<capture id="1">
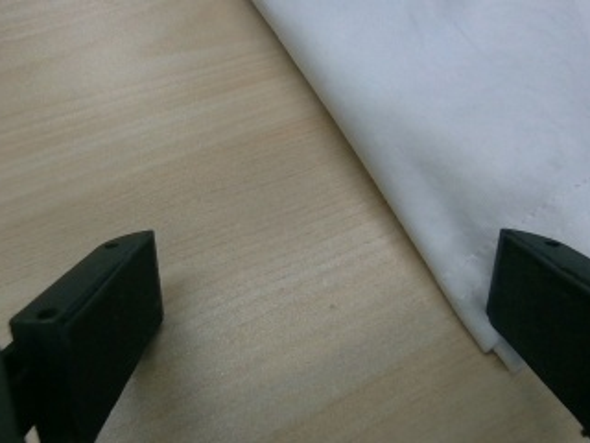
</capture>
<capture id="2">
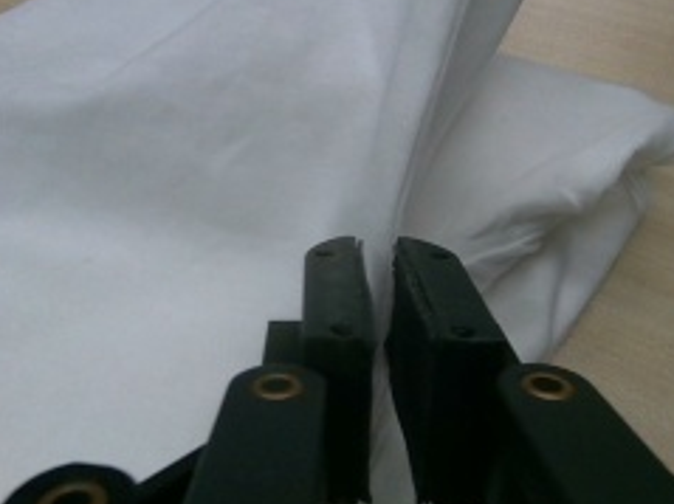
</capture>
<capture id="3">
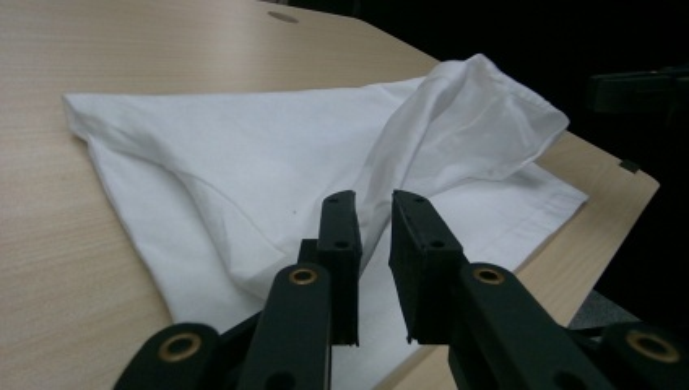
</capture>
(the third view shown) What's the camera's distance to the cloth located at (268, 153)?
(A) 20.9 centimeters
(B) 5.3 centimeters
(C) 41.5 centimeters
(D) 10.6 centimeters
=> A
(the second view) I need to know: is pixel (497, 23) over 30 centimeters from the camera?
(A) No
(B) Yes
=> A
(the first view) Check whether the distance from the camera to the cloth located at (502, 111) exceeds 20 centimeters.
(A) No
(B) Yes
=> A
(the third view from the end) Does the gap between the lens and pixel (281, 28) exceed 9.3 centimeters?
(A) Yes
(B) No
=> A
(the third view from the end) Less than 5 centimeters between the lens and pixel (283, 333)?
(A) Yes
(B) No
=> B
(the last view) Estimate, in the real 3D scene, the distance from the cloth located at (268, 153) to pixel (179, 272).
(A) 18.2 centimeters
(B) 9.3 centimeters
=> B
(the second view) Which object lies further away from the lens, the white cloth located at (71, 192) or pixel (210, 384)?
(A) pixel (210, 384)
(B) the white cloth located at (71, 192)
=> B
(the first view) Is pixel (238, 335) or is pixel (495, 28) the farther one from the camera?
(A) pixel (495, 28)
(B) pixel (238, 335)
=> A
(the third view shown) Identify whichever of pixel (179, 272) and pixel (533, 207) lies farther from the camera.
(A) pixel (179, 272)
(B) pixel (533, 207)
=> B
